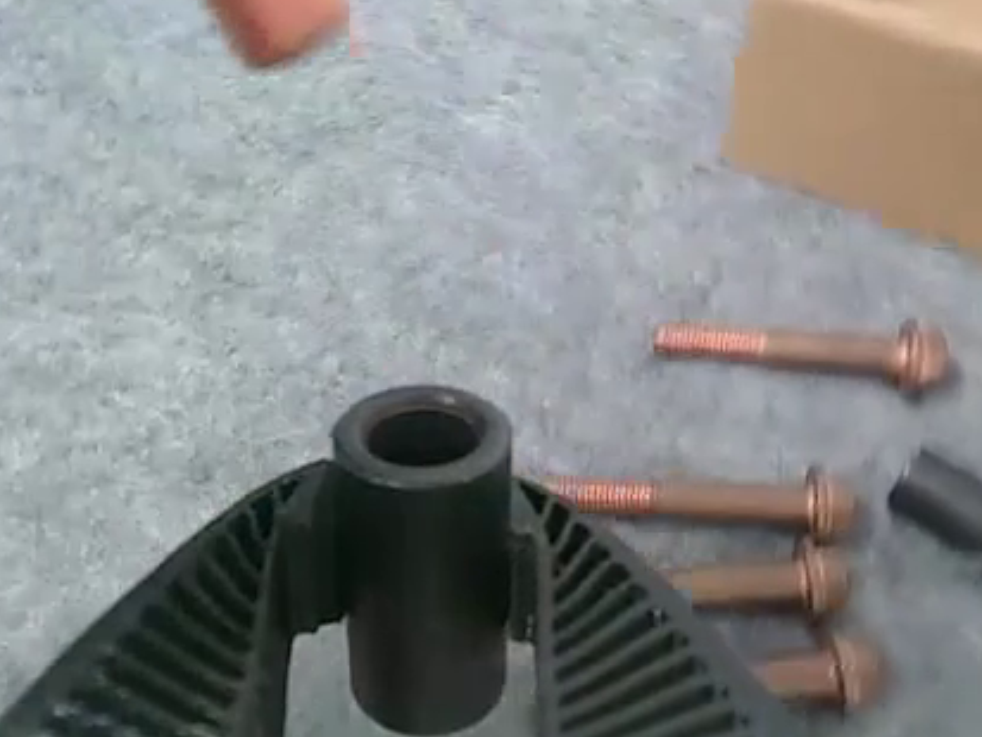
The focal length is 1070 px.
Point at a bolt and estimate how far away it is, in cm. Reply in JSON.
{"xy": [909, 357], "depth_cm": 27.7}
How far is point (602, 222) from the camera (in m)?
0.33
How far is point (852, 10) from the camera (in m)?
0.28
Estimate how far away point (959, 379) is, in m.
0.29
